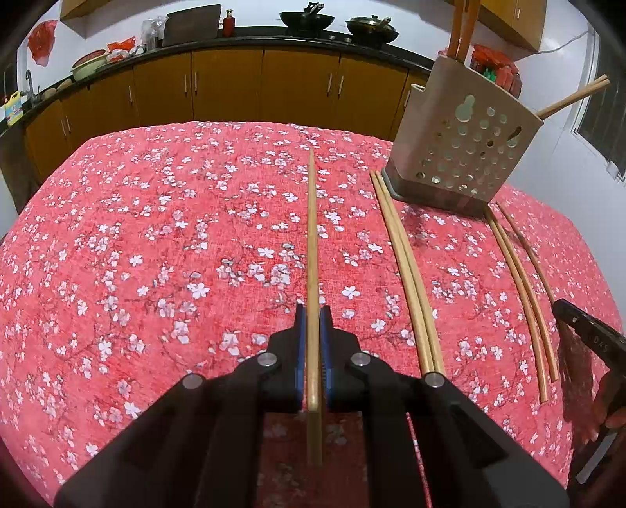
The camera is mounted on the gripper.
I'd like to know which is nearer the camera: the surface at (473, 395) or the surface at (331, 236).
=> the surface at (473, 395)
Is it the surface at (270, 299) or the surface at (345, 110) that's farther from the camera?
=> the surface at (345, 110)
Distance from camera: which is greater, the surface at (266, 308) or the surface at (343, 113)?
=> the surface at (343, 113)
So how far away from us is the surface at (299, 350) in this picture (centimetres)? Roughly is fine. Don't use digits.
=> eight centimetres
